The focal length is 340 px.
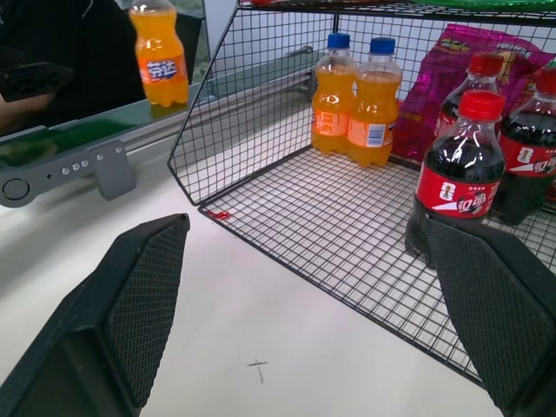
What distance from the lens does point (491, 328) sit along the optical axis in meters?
0.071

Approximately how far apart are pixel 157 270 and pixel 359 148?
1.349 ft

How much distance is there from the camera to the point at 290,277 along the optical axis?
30.9 cm

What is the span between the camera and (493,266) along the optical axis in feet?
0.231

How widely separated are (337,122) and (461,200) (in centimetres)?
23.3

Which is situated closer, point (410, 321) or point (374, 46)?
point (410, 321)

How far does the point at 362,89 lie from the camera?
42.6cm

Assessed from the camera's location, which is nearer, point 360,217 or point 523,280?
point 523,280

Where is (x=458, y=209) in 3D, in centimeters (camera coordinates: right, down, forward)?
(14.7, 0.2, 27.3)

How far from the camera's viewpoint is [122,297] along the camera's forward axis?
0.205 ft

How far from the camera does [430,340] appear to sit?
0.843ft

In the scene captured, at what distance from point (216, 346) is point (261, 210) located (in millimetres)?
175

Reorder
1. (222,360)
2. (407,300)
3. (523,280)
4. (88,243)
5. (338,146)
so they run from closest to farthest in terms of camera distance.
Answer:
(523,280) → (222,360) → (407,300) → (88,243) → (338,146)

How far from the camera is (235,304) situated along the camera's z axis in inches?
11.23

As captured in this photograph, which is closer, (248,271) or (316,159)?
(248,271)

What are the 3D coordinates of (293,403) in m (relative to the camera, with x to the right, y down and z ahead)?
(0.012, 0.127, 0.221)

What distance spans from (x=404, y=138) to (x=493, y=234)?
1.417ft

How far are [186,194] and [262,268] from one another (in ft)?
0.440

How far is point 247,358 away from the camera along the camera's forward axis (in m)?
0.247

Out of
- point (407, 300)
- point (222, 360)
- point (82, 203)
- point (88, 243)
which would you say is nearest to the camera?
point (222, 360)

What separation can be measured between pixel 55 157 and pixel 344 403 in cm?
35.7

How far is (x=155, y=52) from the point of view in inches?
18.26

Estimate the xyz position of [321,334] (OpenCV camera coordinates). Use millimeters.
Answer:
(36, 96, 262)
